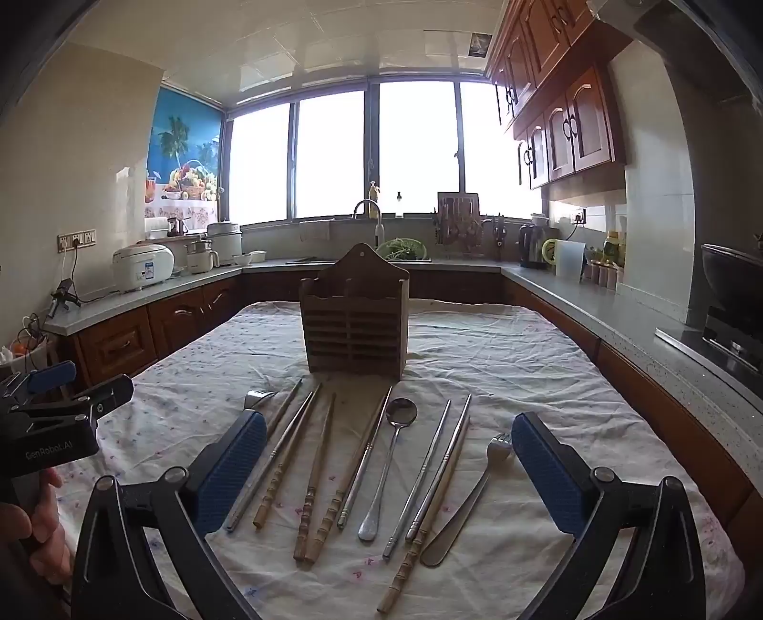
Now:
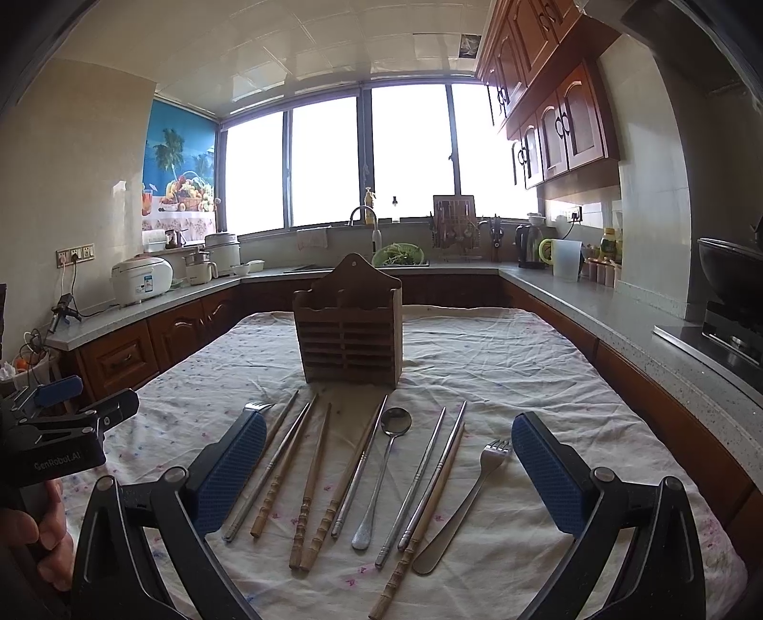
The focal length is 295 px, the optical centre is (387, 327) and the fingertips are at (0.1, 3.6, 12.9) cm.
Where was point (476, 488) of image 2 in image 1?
[483, 480]
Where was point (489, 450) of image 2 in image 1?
[495, 443]
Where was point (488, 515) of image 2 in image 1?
[495, 507]
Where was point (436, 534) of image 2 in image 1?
[443, 525]
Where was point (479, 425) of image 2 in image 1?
[484, 418]
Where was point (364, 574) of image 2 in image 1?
[371, 566]
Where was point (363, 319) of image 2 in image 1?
[370, 308]
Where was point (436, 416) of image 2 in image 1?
[441, 408]
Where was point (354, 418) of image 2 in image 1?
[359, 408]
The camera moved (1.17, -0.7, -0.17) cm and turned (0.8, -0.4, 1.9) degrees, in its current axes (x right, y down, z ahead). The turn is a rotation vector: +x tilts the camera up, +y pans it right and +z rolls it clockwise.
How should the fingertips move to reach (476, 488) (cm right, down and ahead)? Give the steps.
In image 1: (483, 480)
Lens distortion: too large to triangulate
Depth: about 22.0 cm
Right of the camera: about 7.7 cm
Down from the camera: about 14.0 cm
From the fingertips = (right, down, depth) - fingertips = (7.7, 14.0, 22.0) - (0.1, 3.6, 12.9) = (7.6, 10.4, 9.1) cm
Is that point where the fingertips would close? no
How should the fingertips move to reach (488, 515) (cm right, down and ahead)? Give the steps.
In image 1: (495, 507)
Lens distortion: too large to triangulate
Depth: about 19.0 cm
Right of the camera: about 8.0 cm
Down from the camera: about 15.0 cm
From the fingertips = (right, down, depth) - fingertips = (8.0, 15.0, 19.0) - (0.1, 3.6, 12.9) = (7.9, 11.4, 6.1) cm
Is that point where the fingertips would close? no
